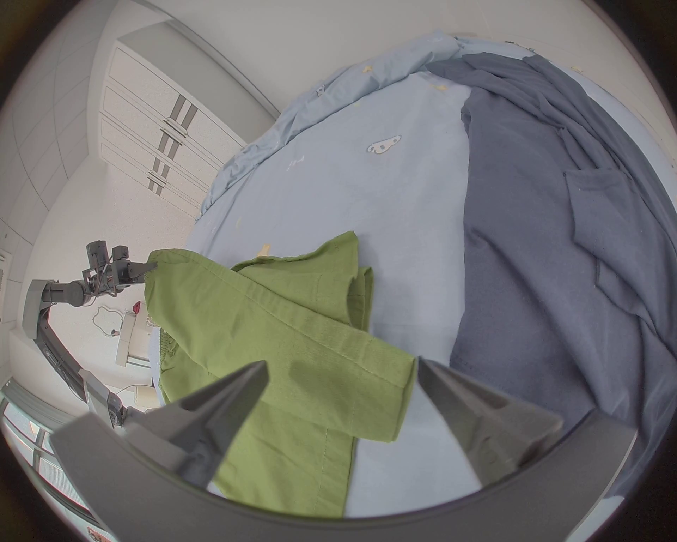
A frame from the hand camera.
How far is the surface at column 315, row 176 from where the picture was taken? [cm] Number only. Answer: 28.3
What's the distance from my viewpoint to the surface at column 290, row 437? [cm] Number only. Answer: 11.6
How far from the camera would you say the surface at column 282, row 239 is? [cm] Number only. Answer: 25.2
